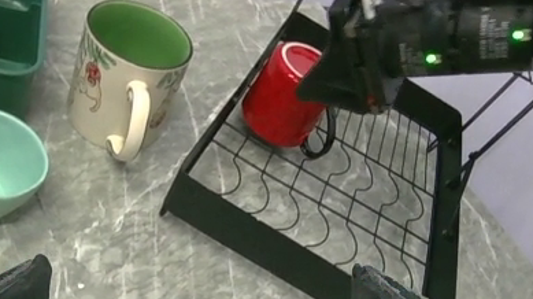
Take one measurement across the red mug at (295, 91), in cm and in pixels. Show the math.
Actual span ≈ 10.4 cm
Edge pixels: (280, 146), (309, 47)
Apparent span = √((309 - 280)² + (146 - 47)²) = 103 px
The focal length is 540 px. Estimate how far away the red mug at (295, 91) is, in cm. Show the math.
Depth = focal length · actual span / apparent span = 540 · 10.4 / 103 = 54.5 cm
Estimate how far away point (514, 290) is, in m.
0.663
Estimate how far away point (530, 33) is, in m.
0.355
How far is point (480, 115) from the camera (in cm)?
77.7
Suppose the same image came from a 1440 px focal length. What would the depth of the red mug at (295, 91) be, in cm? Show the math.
Depth = focal length · actual span / apparent span = 1440 · 10.4 / 103 = 145.4 cm
